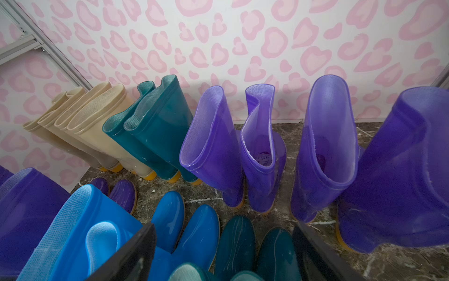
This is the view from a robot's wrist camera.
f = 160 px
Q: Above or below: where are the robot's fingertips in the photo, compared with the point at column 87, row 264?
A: above
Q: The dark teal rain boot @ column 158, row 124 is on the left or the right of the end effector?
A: left
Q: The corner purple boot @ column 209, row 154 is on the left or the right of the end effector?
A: left
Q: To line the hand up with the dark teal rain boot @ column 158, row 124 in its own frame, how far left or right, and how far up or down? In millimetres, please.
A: left 136 millimetres, down 28 millimetres
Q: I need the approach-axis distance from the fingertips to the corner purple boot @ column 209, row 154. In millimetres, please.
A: ~134 millimetres
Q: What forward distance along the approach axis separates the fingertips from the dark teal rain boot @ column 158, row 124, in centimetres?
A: ~24.1 centimetres
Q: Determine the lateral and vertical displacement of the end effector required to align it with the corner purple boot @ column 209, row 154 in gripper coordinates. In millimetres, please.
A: left 21 millimetres, down 31 millimetres
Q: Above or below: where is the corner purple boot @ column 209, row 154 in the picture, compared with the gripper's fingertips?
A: above
